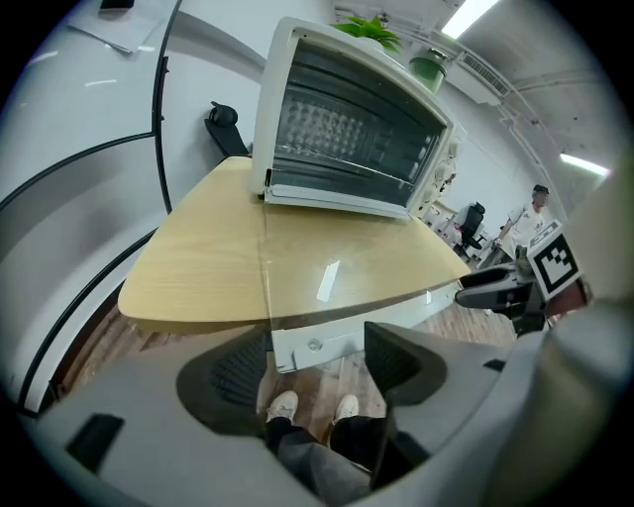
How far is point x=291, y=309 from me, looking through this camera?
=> about 11.9 cm
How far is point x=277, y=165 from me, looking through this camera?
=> about 20.6 cm
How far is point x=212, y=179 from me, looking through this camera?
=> about 28.0 cm
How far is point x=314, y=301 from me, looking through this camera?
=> about 13.0 cm
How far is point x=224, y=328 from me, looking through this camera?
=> about 10.0 cm
